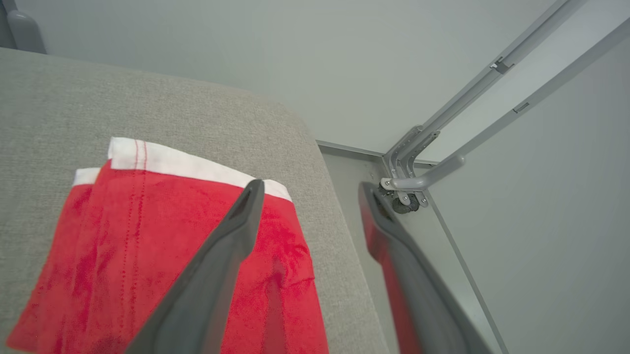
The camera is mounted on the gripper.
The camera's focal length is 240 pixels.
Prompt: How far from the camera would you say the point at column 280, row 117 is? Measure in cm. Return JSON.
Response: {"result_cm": 30.5}

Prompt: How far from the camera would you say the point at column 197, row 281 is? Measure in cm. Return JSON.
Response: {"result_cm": 6.2}

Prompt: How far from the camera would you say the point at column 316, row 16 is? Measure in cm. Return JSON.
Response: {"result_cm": 47.1}

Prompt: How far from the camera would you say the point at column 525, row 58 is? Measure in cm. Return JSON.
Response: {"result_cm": 57.8}

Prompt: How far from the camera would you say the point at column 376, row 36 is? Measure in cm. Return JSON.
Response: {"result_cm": 52.5}

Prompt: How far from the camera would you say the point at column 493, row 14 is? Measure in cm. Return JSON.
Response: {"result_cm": 52.7}

